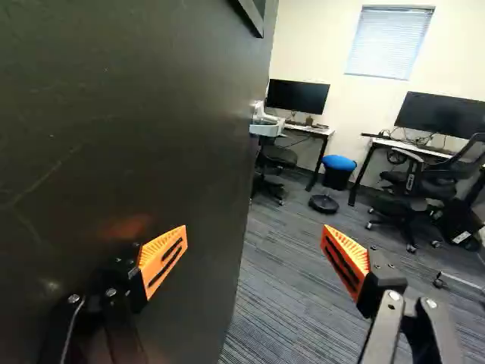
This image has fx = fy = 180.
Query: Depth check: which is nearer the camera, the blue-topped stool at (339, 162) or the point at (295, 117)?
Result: The blue-topped stool at (339, 162)
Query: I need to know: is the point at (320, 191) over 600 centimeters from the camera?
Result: No
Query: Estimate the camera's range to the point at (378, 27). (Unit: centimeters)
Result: 195.5 centimeters
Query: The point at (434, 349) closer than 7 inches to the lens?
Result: Yes
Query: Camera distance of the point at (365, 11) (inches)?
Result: 77.4 inches
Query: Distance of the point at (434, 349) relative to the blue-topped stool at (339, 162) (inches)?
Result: 72.6 inches
